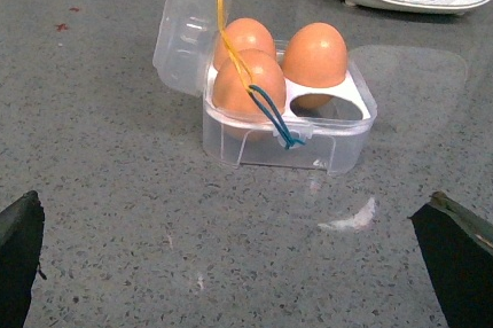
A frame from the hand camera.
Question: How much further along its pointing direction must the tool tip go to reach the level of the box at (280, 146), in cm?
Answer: Around 13.5 cm to go.

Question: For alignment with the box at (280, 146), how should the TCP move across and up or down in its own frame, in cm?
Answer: Move 4.3 cm right and 7.5 cm down.

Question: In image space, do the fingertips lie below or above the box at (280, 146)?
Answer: The fingertips appear below the box at (280, 146) in the picture.

